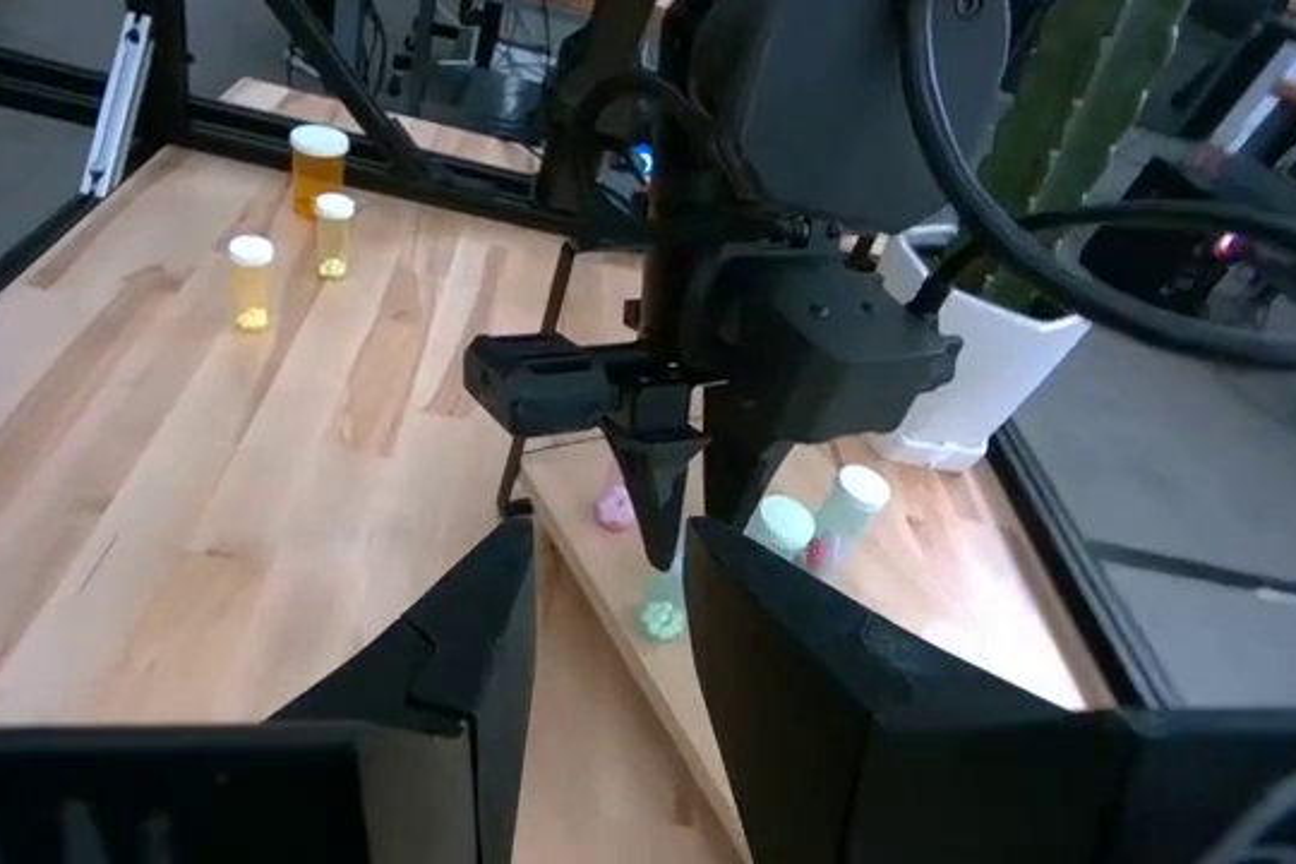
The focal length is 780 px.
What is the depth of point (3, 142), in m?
2.194
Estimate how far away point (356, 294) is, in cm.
58.4
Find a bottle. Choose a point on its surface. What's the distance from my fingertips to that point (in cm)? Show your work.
Where the fingertips would meet: pixel (627, 555), depth ≈ 10.9 cm
Bottle: pixel (250, 248), depth ≈ 49.6 cm
Forward = object depth − fingertip depth = 49.6 − 10.9 = 38.7 cm
Right of the fingertips ≈ -20.3 cm
Down from the fingertips ≈ -13.0 cm
Total distance = √(forward² + right² + down²) = √(38.7² + (-20.3)² + (-13.0)²) = 45.6 cm
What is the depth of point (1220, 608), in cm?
187.1
